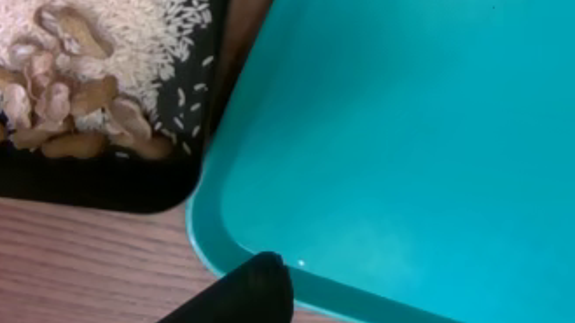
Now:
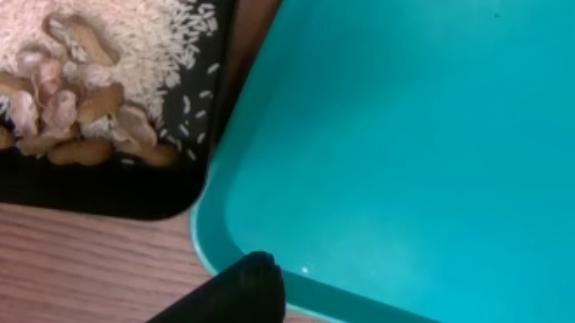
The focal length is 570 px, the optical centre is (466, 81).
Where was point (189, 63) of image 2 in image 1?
[183, 56]
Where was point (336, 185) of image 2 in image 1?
[332, 178]
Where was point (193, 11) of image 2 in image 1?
[187, 3]
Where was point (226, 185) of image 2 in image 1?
[221, 179]
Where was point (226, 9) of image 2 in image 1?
[220, 1]
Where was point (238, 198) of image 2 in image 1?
[234, 191]
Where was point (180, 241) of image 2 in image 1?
[176, 235]
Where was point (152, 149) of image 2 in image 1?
[147, 142]
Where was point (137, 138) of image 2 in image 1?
[131, 131]
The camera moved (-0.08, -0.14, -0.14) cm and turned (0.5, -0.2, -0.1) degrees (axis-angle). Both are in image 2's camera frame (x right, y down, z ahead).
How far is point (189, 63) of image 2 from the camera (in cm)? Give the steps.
Same point in image 1: (183, 56)
Lens distortion: small
Corrected for the turn = (183, 56) rotated by (-0.5, 0.2, 0.1) degrees = (186, 61)
Parallax in x = 186 − 189 = -3 px, too small to triangulate
Depth ≈ 29.1 cm
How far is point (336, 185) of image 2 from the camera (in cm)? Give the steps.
Same point in image 1: (332, 178)
Lens distortion: small
Corrected for the turn = (332, 178) rotated by (-0.5, 0.2, 0.1) degrees = (334, 183)
Parallax in x = 334 − 336 = -2 px, too small to triangulate
Depth ≈ 32.4 cm
